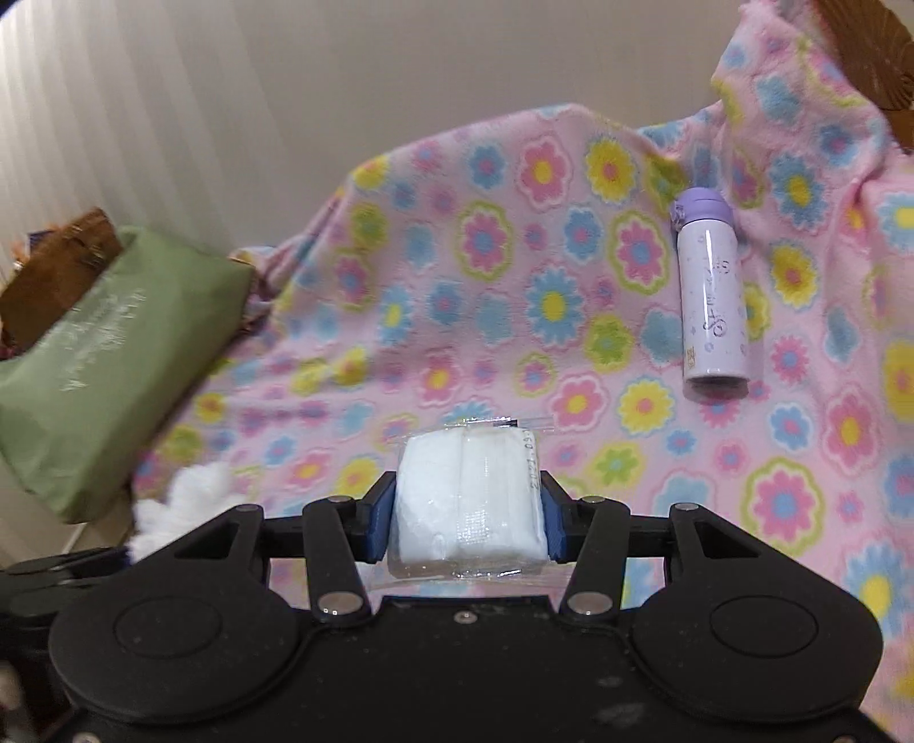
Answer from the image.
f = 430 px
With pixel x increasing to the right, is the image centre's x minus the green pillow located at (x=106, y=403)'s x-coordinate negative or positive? Positive.
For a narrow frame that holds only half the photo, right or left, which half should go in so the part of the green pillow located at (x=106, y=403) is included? Left.
